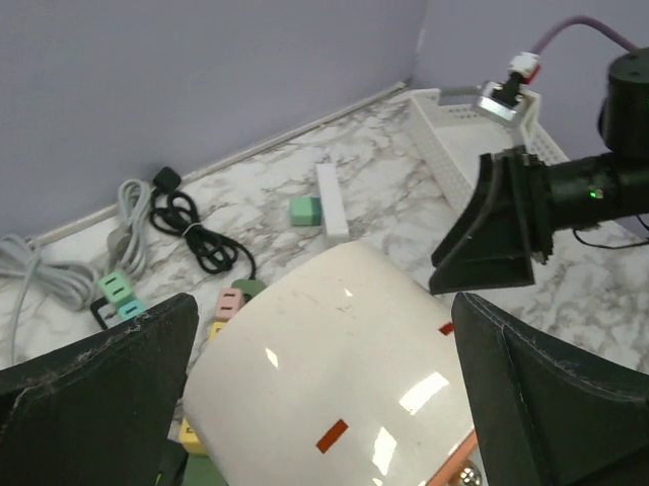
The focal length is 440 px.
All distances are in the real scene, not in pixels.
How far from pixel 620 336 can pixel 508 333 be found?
0.637m

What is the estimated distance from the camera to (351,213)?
2.361ft

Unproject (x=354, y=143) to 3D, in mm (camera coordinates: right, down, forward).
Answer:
(59, -190, 838)

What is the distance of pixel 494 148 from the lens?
85.3 cm

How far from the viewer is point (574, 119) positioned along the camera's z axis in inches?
30.49

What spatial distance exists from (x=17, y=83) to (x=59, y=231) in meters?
0.218

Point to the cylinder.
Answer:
(340,375)

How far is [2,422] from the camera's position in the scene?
66mm

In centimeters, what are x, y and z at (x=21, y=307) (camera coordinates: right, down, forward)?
(-38.3, 8.2, 57.3)

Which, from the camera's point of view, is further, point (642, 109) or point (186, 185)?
point (186, 185)

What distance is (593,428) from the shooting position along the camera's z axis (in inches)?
2.56

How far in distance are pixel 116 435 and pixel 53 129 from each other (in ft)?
1.919

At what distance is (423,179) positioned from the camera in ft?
2.578

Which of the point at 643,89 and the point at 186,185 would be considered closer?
the point at 643,89

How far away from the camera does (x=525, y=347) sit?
0.304ft

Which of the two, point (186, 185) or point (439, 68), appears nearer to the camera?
point (186, 185)

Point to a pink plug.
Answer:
(230, 302)

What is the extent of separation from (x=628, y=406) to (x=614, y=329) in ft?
2.222

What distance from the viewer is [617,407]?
59mm
